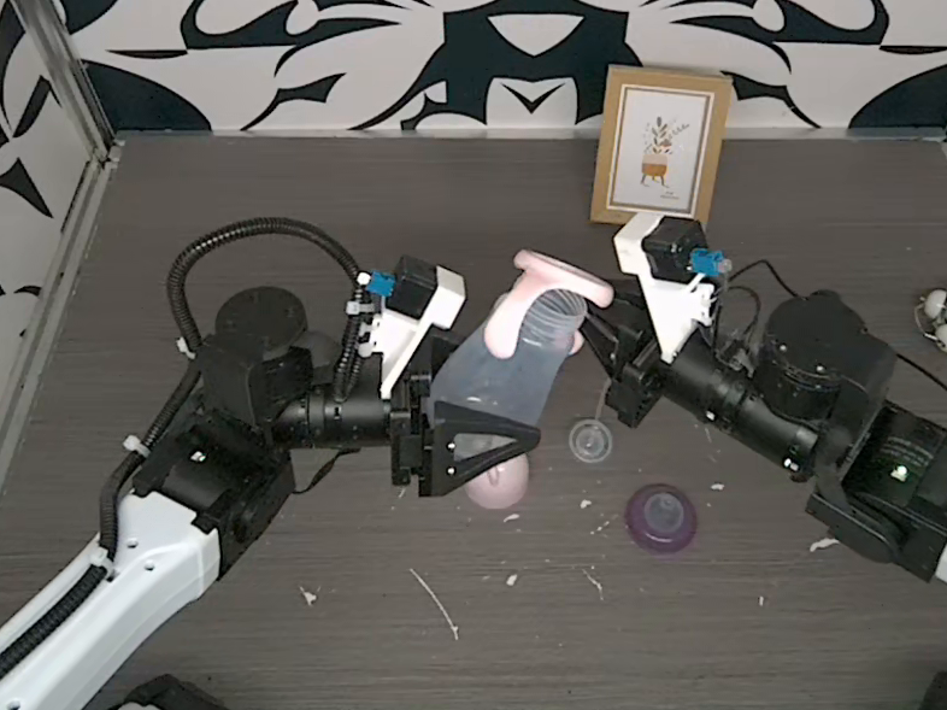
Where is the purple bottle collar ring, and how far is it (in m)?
(659, 515), 0.876 m
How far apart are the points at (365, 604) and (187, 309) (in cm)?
44.0
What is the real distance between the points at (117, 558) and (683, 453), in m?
0.59
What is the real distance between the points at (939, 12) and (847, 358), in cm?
80.5
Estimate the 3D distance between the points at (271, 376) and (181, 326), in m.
0.07
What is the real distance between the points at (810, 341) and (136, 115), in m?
1.01
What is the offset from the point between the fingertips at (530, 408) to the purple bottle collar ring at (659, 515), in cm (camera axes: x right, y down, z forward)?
13.3, 14.4, 21.7
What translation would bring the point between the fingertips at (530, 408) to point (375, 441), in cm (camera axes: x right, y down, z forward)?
-10.8, 1.8, -3.0
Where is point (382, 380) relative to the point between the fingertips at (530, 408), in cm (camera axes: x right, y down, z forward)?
-10.2, -2.7, -4.3
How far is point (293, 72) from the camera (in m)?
1.19
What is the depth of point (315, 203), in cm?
119.4
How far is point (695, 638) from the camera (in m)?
0.84
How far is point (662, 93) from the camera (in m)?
1.06
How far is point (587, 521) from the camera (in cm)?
90.1
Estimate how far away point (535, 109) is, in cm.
124.6
